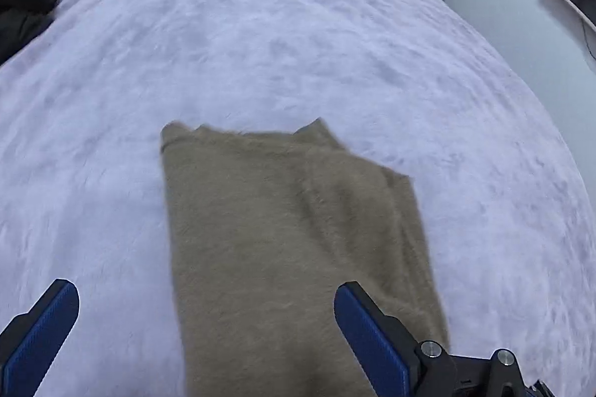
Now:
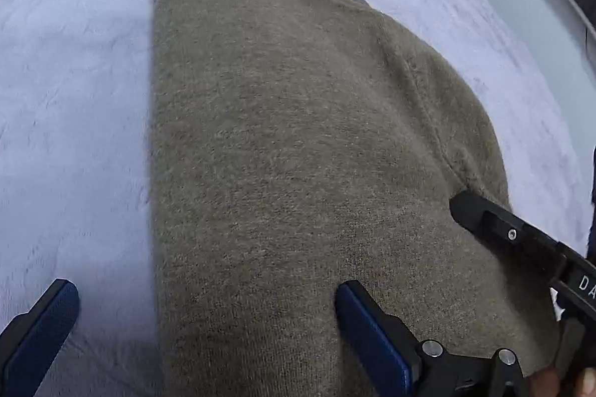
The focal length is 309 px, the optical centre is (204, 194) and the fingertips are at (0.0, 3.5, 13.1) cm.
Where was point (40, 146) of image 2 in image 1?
[128, 278]
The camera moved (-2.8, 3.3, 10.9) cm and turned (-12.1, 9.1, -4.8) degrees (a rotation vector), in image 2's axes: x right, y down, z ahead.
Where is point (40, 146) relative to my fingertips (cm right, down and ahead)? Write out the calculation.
Same point in image 1: (128, 278)
Lens distortion: too large to triangulate
Depth by eye ≈ 12.5 cm
Right of the camera ≈ -7.5 cm
Down from the camera ≈ -2.2 cm
From the fingertips = (right, down, depth) - fingertips = (-7.5, -2.2, 12.5) - (0.0, 3.5, 13.1) = (-7.5, -5.7, -0.6) cm
Between the fingers? no
